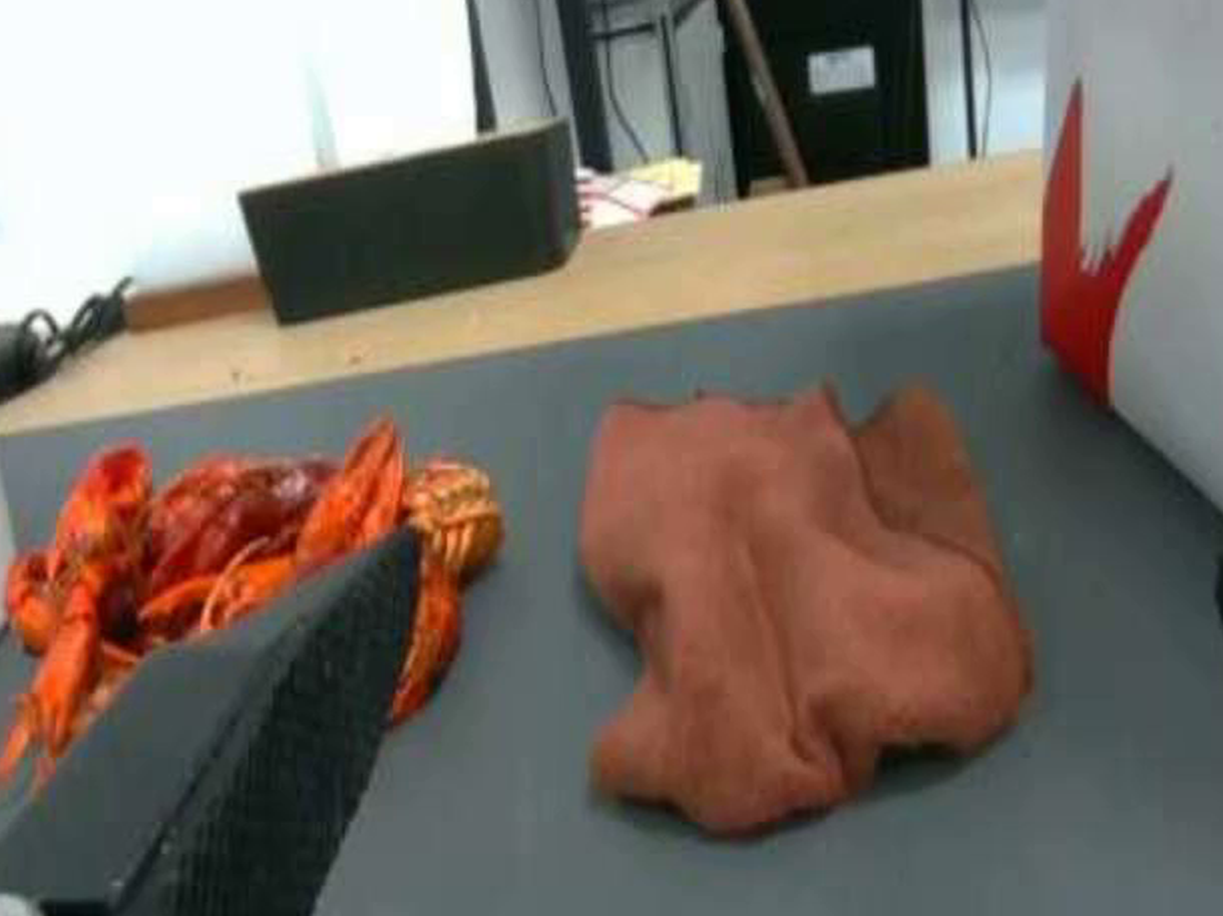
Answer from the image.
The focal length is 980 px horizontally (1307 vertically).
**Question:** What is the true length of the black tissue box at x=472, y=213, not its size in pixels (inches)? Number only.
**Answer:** 9.4

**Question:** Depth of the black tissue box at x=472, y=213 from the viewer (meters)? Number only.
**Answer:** 0.724

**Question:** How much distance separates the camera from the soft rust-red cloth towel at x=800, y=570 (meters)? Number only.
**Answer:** 0.286

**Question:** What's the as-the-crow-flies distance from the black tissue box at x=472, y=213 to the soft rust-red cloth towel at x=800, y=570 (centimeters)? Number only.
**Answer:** 51.9

